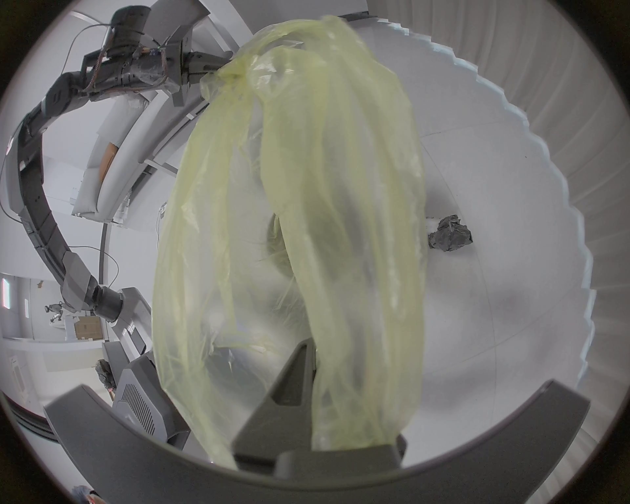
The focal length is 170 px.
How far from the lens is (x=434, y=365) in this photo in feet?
1.33

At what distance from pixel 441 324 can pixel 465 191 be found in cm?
44.4

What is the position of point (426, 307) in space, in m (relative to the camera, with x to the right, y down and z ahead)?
(0.339, 0.164, 0.446)

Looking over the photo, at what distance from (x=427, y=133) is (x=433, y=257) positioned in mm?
483

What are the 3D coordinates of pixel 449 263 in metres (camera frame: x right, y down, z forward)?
(0.416, 0.031, 0.436)

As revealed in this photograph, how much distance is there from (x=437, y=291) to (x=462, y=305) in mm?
99

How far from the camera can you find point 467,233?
28.8 centimetres

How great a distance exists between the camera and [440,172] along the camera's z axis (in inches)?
18.46

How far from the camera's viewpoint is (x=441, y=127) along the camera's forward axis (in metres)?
0.47

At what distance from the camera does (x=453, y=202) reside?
448 millimetres

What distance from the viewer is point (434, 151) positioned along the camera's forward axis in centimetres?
48.1

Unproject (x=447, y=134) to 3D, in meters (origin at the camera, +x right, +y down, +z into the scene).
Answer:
(0.518, -0.463, 0.467)

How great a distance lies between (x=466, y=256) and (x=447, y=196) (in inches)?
8.02

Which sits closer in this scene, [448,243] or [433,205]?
[448,243]

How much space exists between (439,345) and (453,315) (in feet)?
0.34

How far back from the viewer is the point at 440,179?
18.43 inches

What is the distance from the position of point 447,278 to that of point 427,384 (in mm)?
354

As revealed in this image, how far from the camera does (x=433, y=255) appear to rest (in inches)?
17.95

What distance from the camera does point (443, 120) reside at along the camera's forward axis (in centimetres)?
47.4
